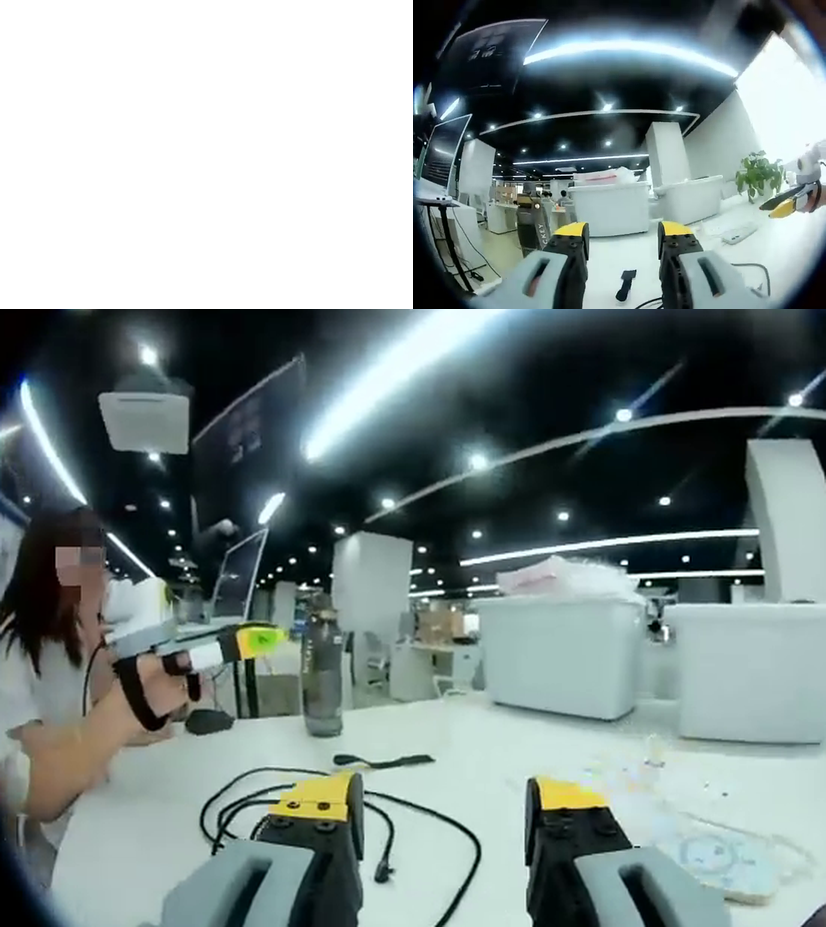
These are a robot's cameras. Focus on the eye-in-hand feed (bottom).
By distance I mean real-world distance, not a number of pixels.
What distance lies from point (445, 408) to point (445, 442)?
1.770ft

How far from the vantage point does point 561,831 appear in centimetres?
6.1

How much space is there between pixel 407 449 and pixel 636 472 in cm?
273.0

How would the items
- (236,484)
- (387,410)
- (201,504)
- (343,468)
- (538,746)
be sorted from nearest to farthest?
(538,746)
(236,484)
(201,504)
(387,410)
(343,468)

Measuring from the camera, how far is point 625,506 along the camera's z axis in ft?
11.39

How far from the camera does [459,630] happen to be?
4.55 m

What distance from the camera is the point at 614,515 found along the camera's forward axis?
376.1 cm

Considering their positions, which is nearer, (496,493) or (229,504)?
(229,504)

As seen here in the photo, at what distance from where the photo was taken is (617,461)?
2712 millimetres

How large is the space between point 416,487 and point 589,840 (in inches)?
171.44

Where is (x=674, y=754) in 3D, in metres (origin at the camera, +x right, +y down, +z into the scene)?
(0.394, 0.212, 0.329)

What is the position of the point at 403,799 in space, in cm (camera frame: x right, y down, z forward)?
(-1.6, 19.5, 29.9)

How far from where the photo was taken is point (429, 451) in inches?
127.46

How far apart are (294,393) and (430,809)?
861 mm

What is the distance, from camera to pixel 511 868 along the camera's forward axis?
181 mm

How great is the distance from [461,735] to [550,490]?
4.06 meters

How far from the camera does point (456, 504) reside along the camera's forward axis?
4.49 m

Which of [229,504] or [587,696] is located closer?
[587,696]

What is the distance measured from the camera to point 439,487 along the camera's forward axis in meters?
3.81

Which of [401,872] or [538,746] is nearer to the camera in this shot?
[401,872]

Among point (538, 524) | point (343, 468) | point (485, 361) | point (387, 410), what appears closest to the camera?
point (485, 361)

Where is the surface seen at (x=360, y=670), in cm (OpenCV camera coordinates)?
(-80.3, 78.8, 472.3)

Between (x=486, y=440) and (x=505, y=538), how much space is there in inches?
104.47
